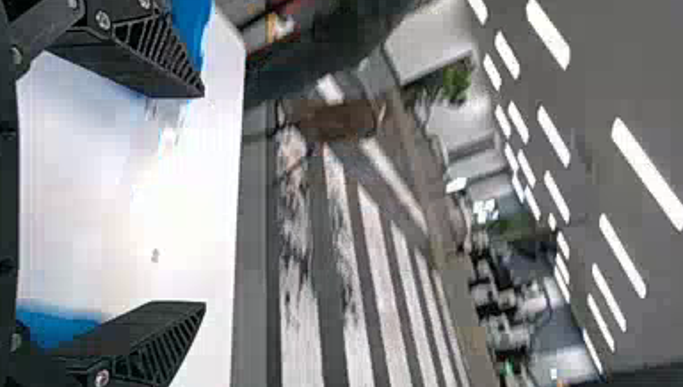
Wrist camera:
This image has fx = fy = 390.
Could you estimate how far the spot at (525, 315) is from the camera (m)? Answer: 7.22 metres.
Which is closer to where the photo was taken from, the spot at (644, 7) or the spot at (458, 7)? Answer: The spot at (644, 7).
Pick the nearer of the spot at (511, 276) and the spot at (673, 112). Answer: The spot at (673, 112).
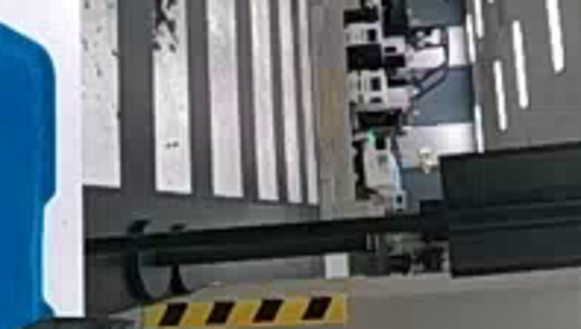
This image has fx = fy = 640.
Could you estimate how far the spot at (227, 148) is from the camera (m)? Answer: 3.78 metres.
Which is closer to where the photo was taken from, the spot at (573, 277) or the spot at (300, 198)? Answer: The spot at (573, 277).
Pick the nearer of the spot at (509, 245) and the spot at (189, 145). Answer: The spot at (509, 245).
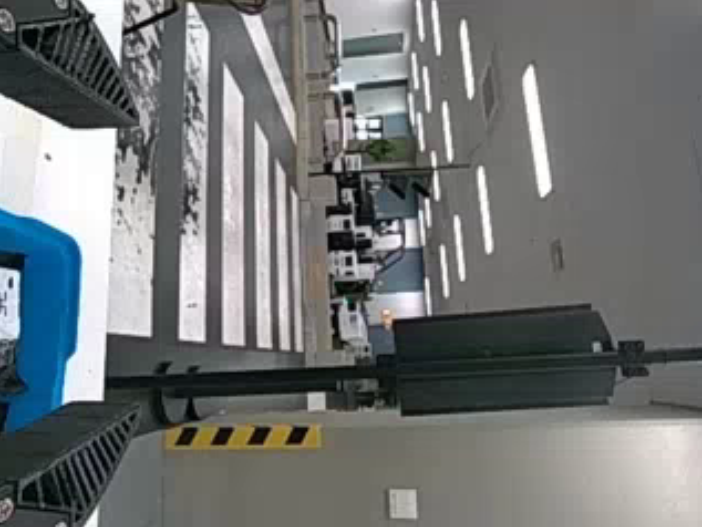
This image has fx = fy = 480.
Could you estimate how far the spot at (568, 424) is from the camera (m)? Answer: 2.22 metres.
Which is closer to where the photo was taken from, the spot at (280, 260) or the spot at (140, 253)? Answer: The spot at (140, 253).
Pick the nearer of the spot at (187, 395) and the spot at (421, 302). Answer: The spot at (187, 395).
